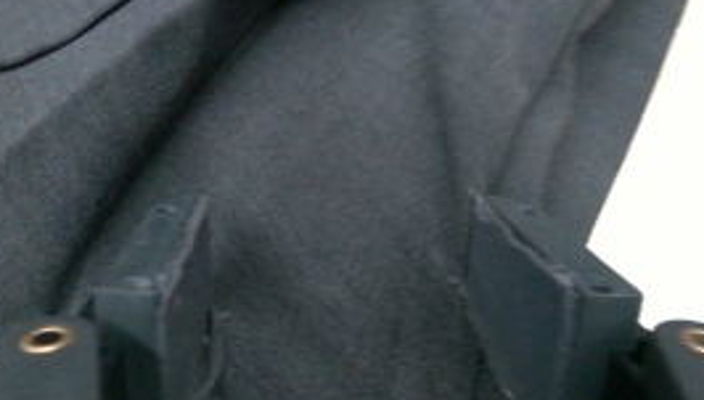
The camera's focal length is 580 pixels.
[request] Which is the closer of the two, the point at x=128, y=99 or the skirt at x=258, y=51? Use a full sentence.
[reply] Looking at the point at x=128, y=99 and the skirt at x=258, y=51, the camera sits closer to the point at x=128, y=99.
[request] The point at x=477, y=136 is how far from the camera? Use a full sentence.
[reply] The camera is separated from the point at x=477, y=136 by 4.9 inches.
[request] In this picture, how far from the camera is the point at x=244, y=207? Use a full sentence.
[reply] The point at x=244, y=207 sits 4.7 inches from the camera.
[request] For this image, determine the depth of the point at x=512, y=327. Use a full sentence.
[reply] Relative to the camera, the point at x=512, y=327 sits at a depth of 3.3 inches.
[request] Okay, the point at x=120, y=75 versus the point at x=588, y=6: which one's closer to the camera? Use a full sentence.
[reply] Comparing the point at x=120, y=75 with the point at x=588, y=6, the nearer to the camera is the point at x=120, y=75.
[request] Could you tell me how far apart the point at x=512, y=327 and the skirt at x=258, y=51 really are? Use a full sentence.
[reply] The point at x=512, y=327 and the skirt at x=258, y=51 are 4.0 inches apart.
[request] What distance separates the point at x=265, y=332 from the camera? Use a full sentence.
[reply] Relative to the camera, the point at x=265, y=332 sits at a depth of 4.3 inches.
